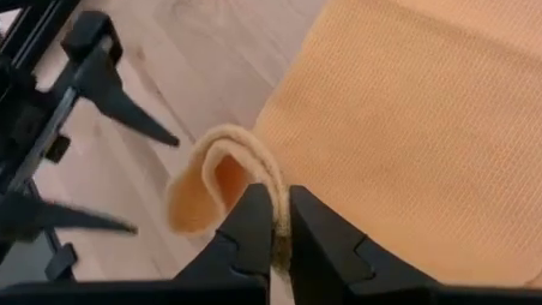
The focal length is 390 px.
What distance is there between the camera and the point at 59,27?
506 millimetres

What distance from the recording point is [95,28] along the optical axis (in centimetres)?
23.9

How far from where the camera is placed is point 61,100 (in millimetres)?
245

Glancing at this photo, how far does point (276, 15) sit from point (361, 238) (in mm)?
323

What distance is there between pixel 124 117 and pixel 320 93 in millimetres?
167

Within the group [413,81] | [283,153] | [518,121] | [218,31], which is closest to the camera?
[518,121]

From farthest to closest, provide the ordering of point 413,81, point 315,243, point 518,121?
point 413,81 > point 518,121 > point 315,243

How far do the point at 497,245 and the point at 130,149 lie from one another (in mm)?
355

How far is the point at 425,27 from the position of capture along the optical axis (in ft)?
0.998

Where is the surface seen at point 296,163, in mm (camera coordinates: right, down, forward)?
(21, 10, 338)

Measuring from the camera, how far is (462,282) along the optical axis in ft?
0.918

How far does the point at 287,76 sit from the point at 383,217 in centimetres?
14.6

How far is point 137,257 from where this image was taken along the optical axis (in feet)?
1.342

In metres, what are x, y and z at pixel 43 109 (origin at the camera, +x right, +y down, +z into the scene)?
(-0.145, -0.027, 0.237)

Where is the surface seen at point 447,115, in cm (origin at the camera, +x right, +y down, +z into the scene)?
(13.0, -2.7, 29.3)

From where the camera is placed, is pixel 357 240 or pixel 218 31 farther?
pixel 218 31

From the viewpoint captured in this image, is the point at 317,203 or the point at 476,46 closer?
the point at 317,203

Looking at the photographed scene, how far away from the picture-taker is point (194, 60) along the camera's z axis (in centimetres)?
40.1

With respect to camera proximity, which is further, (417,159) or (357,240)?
(417,159)

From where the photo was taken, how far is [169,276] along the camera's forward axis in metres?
0.388

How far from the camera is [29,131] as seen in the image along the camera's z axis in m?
0.231

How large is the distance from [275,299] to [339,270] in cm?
29.2

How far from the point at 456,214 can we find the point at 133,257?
314mm
